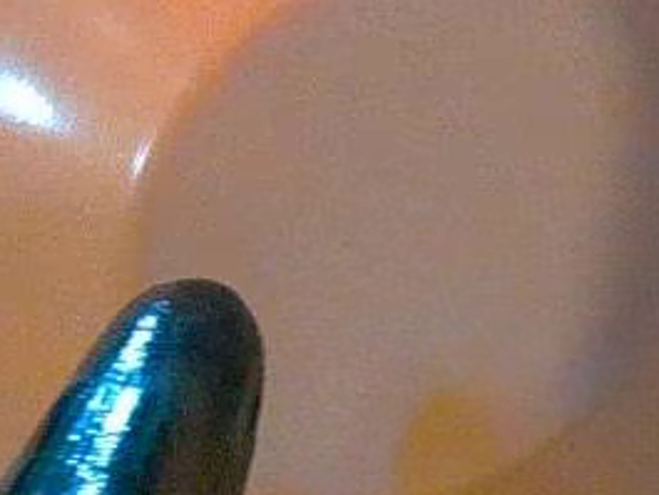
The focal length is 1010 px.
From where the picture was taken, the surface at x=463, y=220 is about 15.3cm away.
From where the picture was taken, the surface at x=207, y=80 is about 19.9cm away.
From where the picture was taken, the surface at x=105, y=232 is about 19.7cm away.
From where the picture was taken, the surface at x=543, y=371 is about 13.3cm away.
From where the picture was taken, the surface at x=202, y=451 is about 7.8cm away.
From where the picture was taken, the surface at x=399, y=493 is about 13.4cm away.
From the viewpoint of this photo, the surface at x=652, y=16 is 14.5cm away.
